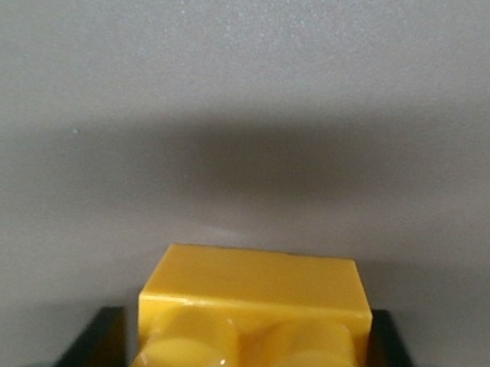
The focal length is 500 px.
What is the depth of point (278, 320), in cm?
13.3
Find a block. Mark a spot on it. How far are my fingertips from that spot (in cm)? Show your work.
Where the fingertips would meet: at (246, 328), depth ≈ 16.4 cm
Block: at (266, 330), depth ≈ 13.3 cm
Forward = object depth - fingertip depth = 13.3 - 16.4 = -3.1 cm
Right of the fingertips ≈ 0.7 cm
Down from the fingertips ≈ -1.1 cm
Straight-line distance = √(forward² + right² + down²) = √((-3.1)² + 0.7² + (-1.1)²) = 3.4 cm
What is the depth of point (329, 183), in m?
0.163
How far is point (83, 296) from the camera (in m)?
0.170
